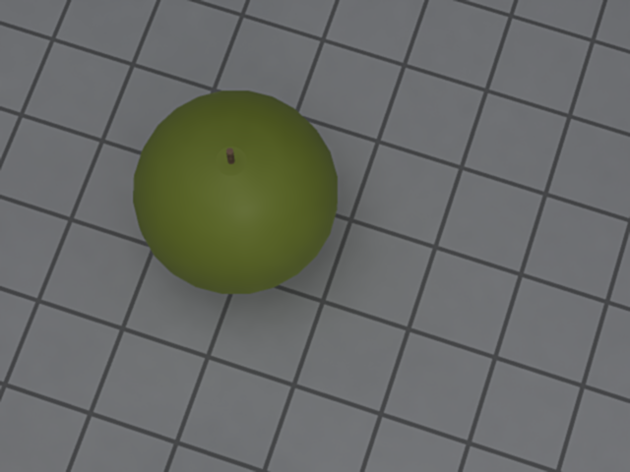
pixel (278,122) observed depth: 55.8 cm
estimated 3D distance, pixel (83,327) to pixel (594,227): 20.4 cm
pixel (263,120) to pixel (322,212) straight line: 4.0 cm
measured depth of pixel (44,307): 60.4 cm
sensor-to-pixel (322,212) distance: 56.2 cm
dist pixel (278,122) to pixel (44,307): 12.3 cm
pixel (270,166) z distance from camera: 54.8 cm
